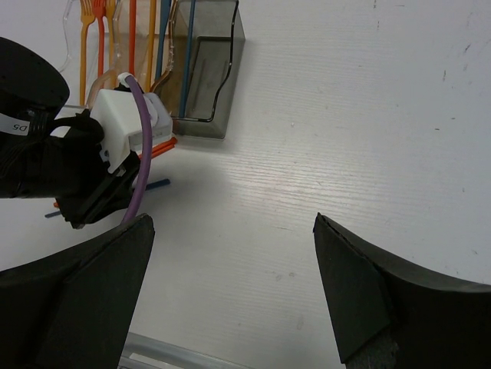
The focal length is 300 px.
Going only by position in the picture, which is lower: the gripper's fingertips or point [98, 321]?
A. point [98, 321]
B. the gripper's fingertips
A. point [98, 321]
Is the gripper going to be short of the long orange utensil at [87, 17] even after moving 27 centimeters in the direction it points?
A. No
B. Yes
B. Yes
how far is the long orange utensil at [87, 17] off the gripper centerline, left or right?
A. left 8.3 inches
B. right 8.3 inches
A. left 8.3 inches
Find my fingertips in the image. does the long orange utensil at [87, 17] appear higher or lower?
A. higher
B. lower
A. higher
